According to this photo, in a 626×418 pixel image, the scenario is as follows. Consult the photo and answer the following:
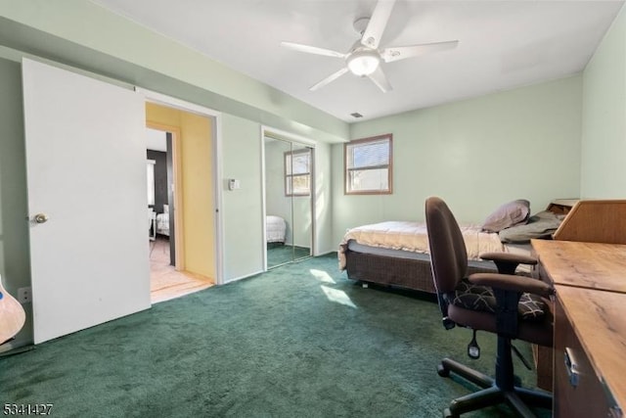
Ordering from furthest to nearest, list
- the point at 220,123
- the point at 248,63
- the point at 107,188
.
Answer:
the point at 220,123
the point at 248,63
the point at 107,188

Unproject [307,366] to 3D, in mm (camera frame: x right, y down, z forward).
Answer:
(-34, 997, 1671)

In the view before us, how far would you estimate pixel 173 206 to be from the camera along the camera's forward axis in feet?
13.0

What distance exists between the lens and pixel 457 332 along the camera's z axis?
82.1 inches

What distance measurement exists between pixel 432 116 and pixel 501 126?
91 cm

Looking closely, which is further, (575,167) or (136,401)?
(575,167)

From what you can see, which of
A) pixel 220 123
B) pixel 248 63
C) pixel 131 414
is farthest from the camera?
pixel 220 123

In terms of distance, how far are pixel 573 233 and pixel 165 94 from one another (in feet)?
11.6

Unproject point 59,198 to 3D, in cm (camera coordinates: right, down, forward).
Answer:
(-194, -8, 201)

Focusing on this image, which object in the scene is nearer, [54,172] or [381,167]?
[54,172]

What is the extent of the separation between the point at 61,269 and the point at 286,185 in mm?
2979

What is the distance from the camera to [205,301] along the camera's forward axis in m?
2.76

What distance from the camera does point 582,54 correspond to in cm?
256

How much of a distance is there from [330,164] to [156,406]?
4.42 metres

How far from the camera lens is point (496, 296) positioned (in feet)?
3.82

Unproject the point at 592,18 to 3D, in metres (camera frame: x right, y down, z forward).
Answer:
(2.14, -1.46, 2.03)

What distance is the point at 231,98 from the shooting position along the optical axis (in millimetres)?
2826

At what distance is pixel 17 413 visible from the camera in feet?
4.32

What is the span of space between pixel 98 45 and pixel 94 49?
1.6 inches

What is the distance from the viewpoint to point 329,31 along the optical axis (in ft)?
7.18

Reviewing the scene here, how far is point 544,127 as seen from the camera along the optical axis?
3223mm

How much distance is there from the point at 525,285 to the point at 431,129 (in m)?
3.48

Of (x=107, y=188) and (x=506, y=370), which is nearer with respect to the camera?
(x=506, y=370)
